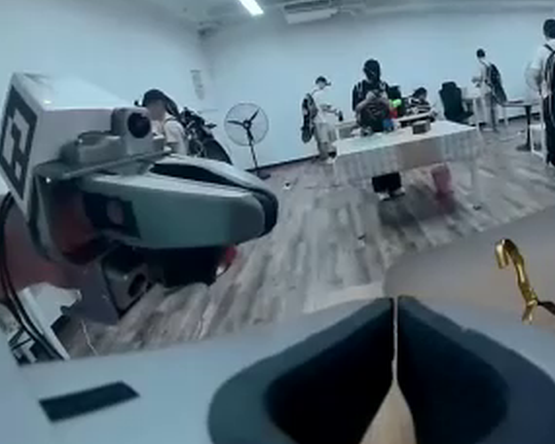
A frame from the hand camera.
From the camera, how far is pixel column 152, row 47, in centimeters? 395.8 cm
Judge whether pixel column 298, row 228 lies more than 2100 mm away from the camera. yes
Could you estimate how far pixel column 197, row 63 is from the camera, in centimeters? 515.8 cm
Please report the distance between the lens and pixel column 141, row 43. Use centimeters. 371.0 cm
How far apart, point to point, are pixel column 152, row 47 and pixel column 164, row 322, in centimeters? 370.3 cm
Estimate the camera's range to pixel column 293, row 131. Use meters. 5.358 m
